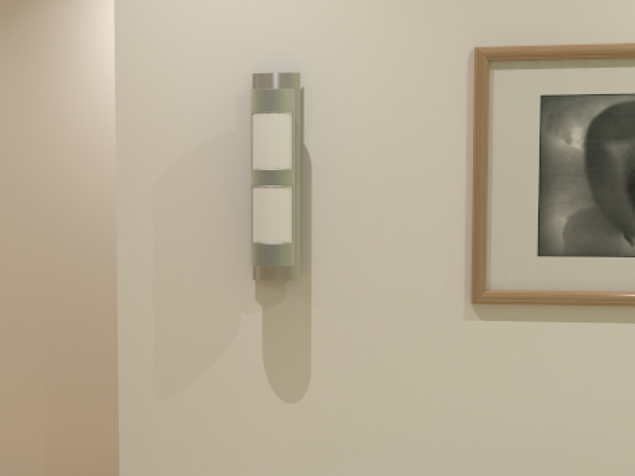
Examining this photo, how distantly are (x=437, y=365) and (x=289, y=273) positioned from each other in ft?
1.59

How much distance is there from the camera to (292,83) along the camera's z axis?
11.2 feet

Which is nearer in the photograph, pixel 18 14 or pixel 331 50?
pixel 331 50

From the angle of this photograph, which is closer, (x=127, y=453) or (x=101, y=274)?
(x=127, y=453)

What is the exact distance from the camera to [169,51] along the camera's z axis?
349cm

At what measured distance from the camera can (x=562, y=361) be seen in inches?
135

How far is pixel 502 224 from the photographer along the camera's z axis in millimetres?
3430

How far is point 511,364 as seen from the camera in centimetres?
345

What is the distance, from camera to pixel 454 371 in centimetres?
347

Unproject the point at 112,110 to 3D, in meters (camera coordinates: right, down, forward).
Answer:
(-1.14, -0.71, 6.76)

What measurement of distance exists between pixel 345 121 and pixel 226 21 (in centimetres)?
44

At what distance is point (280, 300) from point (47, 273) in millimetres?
3641

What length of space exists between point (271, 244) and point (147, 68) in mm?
635

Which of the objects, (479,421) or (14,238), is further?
(14,238)

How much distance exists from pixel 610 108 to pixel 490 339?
697 mm

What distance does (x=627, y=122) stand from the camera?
3383mm

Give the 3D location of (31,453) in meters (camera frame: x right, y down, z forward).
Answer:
(-1.65, 1.24, 6.92)

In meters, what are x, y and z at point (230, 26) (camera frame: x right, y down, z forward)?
(-0.25, -0.59, 3.47)

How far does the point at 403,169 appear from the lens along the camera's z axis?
3.45 m

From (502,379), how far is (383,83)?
0.88m

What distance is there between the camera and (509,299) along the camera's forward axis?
11.2 feet
